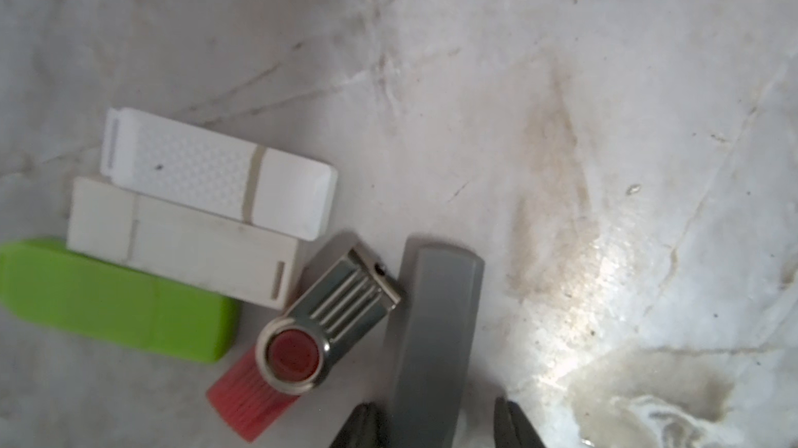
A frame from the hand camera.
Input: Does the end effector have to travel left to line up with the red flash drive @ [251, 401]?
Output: yes
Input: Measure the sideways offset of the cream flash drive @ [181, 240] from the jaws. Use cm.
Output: Approximately 5.8 centimetres left.
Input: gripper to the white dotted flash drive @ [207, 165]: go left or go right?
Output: Left!
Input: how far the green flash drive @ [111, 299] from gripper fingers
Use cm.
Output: 8.3 centimetres from the fingertips.
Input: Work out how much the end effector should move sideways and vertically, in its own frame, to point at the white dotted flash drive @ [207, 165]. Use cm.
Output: Shift 5.1 centimetres left and 6.4 centimetres up.
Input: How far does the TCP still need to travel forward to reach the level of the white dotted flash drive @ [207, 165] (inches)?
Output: About 0.4 inches along the axis.
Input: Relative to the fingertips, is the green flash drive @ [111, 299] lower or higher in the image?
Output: In the image, the green flash drive @ [111, 299] appears higher than the fingertips.
